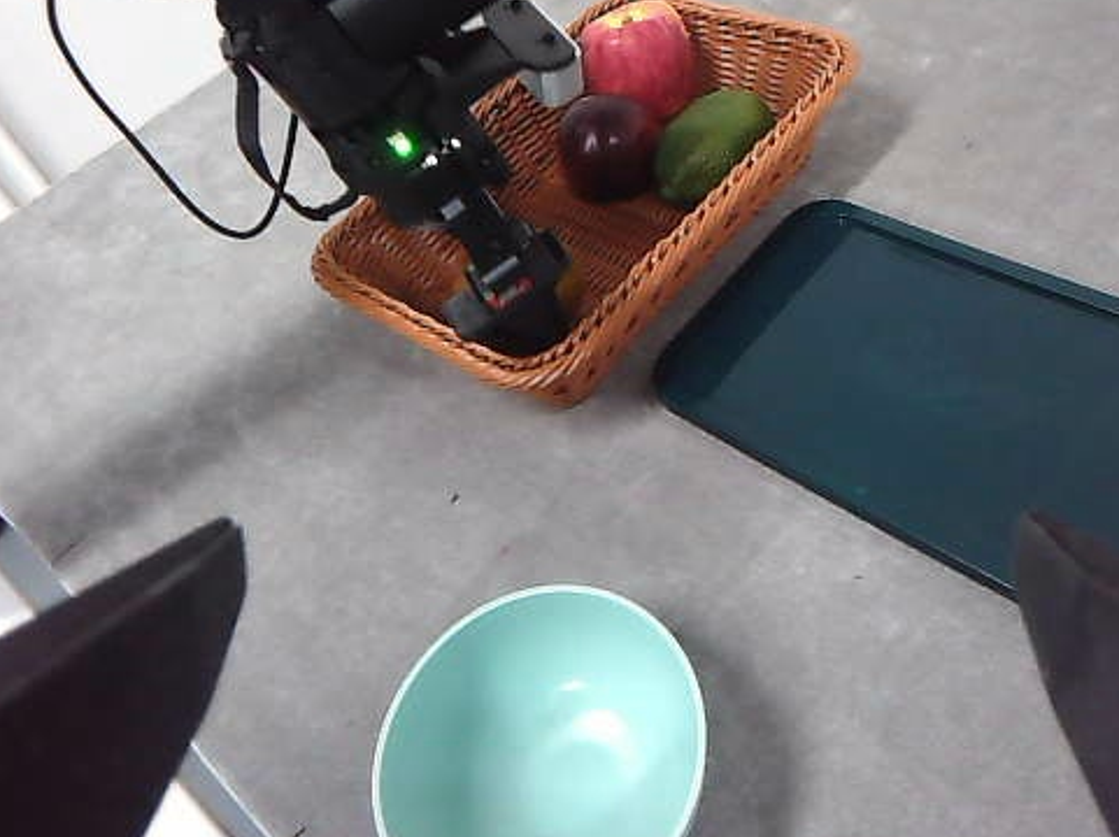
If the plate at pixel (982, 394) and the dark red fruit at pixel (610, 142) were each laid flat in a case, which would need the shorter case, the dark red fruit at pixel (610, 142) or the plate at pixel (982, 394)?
the dark red fruit

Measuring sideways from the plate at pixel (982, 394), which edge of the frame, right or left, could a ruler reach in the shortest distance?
right

